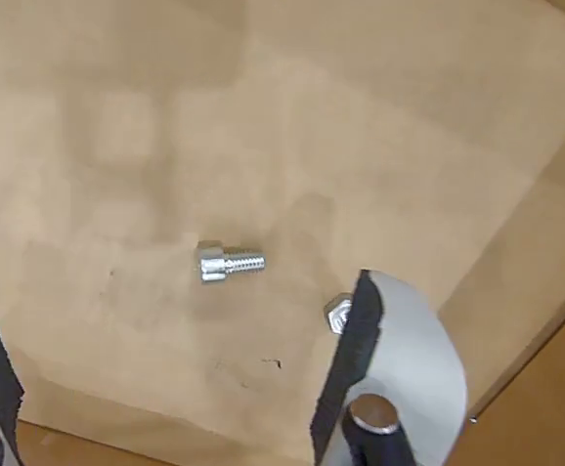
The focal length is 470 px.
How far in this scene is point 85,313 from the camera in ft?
0.52

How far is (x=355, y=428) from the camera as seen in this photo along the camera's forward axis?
0.08 m

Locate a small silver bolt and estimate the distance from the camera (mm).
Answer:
(232,267), 151 mm

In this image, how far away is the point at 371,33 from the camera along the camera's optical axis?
5.41 inches

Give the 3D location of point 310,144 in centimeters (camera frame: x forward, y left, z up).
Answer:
(14.6, -0.6, 2.6)

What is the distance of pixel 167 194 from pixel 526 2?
0.364ft

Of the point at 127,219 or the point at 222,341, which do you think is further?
the point at 222,341

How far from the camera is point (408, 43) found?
0.458ft

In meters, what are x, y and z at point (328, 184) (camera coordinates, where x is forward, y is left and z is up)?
(0.151, -0.012, 0.014)

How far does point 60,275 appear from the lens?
152 millimetres

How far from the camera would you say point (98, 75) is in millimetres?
131

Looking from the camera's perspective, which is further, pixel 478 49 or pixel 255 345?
pixel 255 345

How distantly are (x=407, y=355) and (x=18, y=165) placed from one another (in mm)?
123

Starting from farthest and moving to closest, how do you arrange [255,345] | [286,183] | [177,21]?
[255,345] > [286,183] > [177,21]

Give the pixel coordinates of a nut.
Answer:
(335, 313)

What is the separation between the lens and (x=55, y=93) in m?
0.13

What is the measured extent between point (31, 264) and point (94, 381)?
0.05 m

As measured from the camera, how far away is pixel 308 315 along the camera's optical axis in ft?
0.55

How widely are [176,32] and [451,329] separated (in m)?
0.13
